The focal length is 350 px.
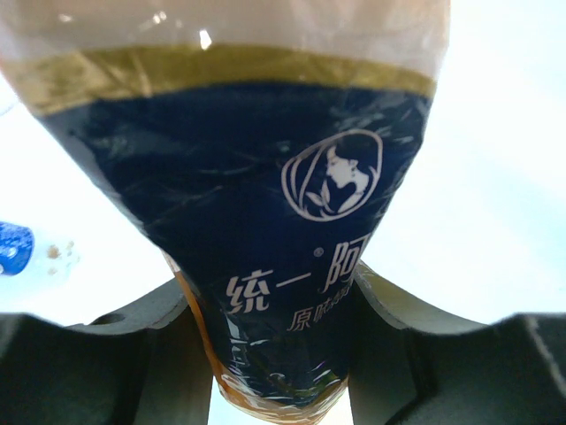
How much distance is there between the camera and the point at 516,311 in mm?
294

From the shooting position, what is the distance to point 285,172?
2.38 inches

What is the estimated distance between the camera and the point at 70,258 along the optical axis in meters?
0.44

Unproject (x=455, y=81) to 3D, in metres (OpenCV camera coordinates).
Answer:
(0.183, -0.144, 0.372)

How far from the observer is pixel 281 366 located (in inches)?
3.72

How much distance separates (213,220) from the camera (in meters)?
0.06

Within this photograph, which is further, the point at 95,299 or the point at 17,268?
the point at 95,299

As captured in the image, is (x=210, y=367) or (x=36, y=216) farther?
(x=36, y=216)

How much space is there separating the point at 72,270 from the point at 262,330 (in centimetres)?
44.1

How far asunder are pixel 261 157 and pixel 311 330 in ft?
0.17

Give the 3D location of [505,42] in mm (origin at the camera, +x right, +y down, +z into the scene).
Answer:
(237, -186, 369)

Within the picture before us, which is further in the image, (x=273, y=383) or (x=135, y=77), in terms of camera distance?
(x=273, y=383)

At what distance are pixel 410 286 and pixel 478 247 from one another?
0.233 ft

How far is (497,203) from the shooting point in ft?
1.06

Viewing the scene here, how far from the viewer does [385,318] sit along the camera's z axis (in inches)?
3.00

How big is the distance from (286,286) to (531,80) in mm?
402

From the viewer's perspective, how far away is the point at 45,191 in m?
0.49
